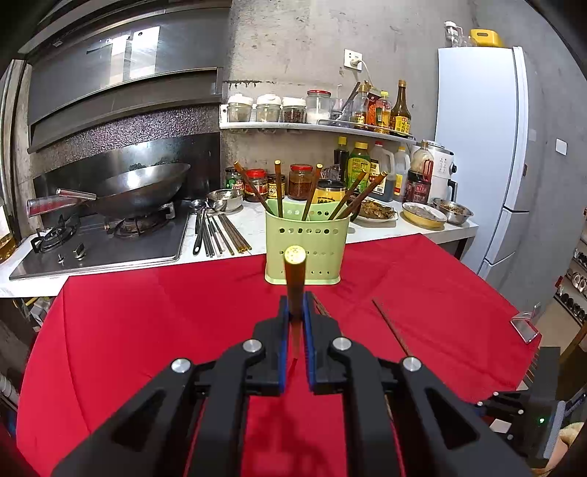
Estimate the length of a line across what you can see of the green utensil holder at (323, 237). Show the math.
Real span: about 13.2 cm
Edges: (266, 241), (344, 245)
Span in the image = sqrt((344 - 266)^2 + (245 - 241)^2) = 78 px
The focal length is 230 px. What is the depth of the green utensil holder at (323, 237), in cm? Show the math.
Distance = focal length * real span / span in the image = 230 * 13.2 / 78 = 38.9 cm
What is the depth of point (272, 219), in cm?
34.5
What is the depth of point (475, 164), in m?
0.76
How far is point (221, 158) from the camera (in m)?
0.76
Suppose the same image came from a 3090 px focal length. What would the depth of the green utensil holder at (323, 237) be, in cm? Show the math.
Distance = focal length * real span / span in the image = 3090 * 13.2 / 78 = 522.9 cm
